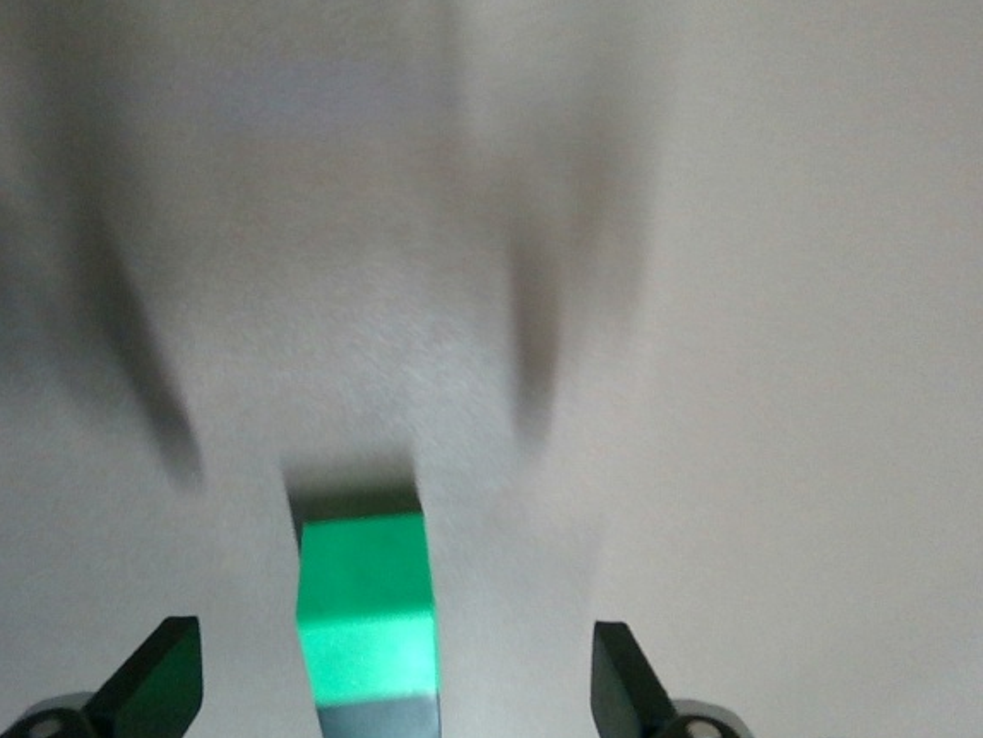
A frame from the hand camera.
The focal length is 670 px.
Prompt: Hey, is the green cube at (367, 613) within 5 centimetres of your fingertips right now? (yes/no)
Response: yes

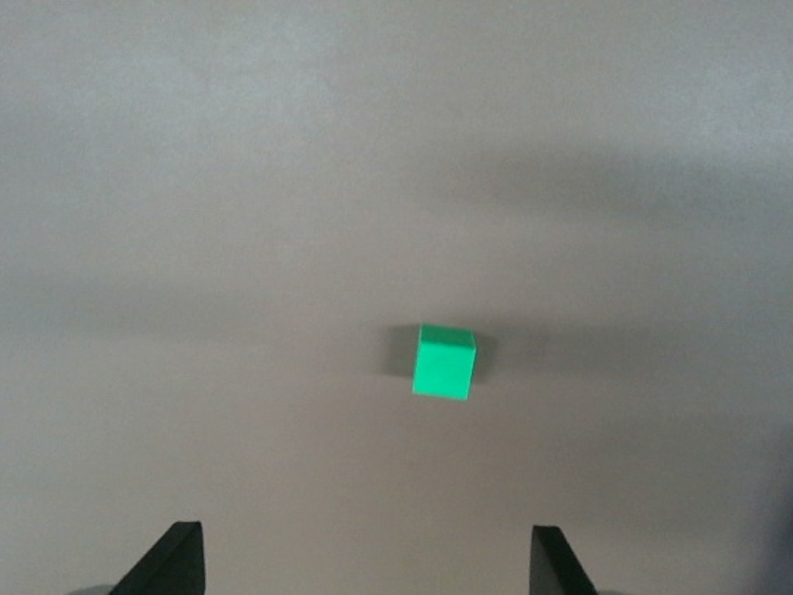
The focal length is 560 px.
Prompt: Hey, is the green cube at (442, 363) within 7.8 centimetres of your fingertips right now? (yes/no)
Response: no

